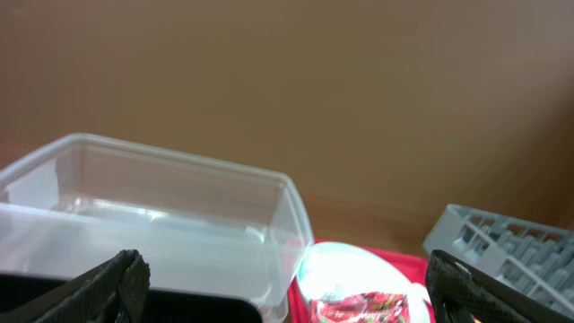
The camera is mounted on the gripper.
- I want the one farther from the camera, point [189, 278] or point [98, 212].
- point [98, 212]
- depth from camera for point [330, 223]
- approx. 58.4 centimetres
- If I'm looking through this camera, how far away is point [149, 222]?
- approx. 42.4 centimetres
